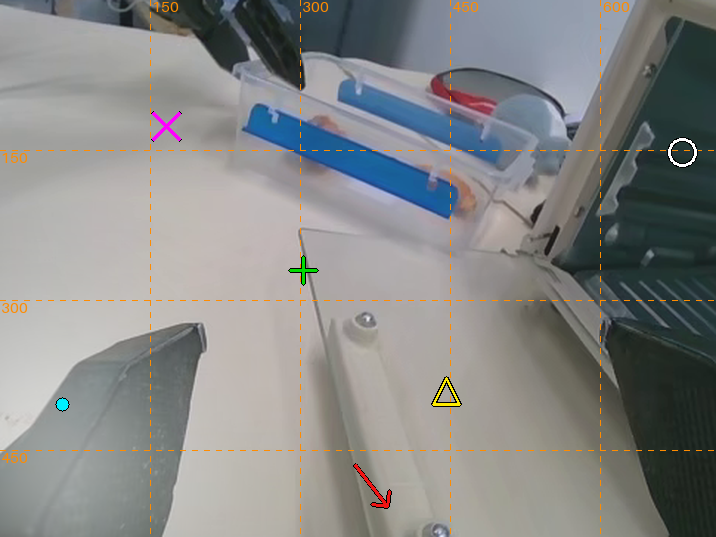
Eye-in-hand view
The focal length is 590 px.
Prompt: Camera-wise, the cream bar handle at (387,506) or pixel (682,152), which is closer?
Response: cream bar handle at (387,506)

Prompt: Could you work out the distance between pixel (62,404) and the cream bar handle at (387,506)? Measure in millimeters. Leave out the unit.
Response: 136

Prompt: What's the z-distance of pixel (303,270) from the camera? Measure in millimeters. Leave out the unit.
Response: 329

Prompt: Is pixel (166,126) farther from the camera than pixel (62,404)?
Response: yes

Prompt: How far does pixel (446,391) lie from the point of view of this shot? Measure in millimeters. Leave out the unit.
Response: 263

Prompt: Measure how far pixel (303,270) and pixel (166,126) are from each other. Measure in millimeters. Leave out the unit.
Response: 200

